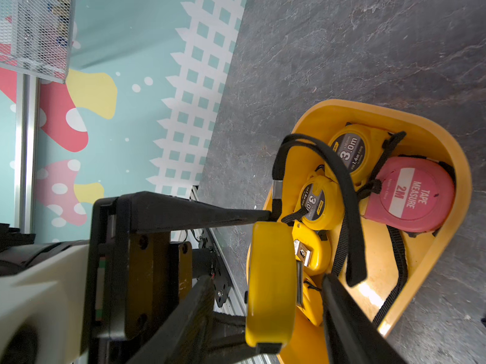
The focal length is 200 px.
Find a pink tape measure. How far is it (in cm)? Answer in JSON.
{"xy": [412, 203], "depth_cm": 16.5}
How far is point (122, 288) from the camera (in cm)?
10.4
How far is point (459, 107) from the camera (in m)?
0.17
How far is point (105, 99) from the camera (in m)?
0.53
